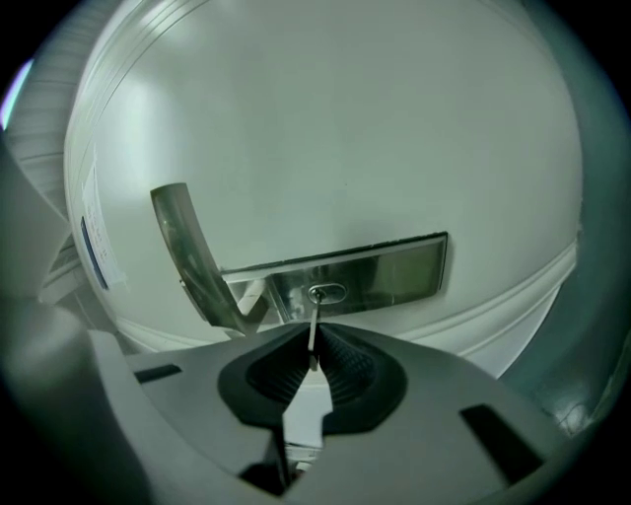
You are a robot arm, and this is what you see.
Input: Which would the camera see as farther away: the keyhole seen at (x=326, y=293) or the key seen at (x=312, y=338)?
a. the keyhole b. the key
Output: a. the keyhole
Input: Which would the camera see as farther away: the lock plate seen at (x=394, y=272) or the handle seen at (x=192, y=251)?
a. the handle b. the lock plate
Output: b. the lock plate
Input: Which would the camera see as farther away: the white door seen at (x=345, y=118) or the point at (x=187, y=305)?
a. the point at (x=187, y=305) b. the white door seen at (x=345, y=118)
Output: a. the point at (x=187, y=305)
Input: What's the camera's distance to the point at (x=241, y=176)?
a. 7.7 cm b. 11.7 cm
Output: b. 11.7 cm
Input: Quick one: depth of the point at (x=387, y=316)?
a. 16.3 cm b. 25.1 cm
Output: a. 16.3 cm
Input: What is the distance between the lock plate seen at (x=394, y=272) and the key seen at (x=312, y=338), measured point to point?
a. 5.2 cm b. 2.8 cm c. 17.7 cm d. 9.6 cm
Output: d. 9.6 cm
